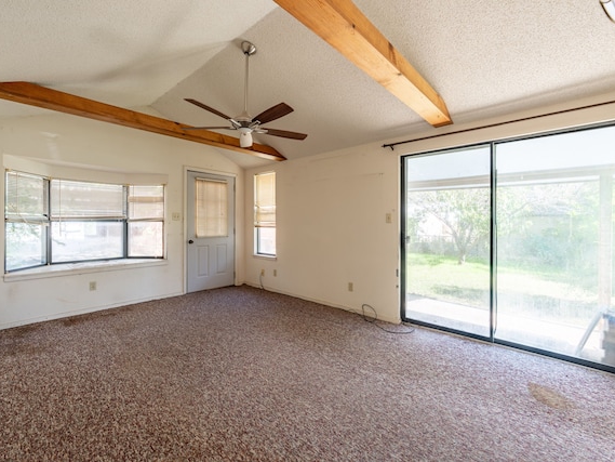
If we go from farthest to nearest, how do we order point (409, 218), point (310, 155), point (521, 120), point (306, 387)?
point (310, 155), point (409, 218), point (521, 120), point (306, 387)

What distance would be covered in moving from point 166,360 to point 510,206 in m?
3.69

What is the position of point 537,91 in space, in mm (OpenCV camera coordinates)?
(1998, -1213, 2547)

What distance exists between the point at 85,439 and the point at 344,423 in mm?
1547

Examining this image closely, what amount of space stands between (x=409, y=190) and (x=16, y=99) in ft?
13.6

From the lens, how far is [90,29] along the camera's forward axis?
1981mm

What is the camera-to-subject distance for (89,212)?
426cm

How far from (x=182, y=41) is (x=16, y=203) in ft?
9.91

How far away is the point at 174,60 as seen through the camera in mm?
2862

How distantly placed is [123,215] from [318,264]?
3319 mm

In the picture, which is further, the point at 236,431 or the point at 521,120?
the point at 521,120

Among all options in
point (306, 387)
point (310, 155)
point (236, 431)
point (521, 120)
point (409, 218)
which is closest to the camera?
point (236, 431)

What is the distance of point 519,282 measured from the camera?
2.98 m

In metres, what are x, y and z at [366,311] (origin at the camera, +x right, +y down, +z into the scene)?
(0.81, 1.10, 3.95)

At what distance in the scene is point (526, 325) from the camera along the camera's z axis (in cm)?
296

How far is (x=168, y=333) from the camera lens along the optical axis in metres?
3.19

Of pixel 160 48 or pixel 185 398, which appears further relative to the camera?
pixel 160 48

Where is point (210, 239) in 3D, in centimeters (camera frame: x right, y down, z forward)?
(-181, 16, 521)

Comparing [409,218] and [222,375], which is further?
[409,218]

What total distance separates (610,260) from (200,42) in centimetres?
412

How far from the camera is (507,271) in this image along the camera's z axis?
9.96 feet

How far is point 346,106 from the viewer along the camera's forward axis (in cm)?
325

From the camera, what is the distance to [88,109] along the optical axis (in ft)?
9.47
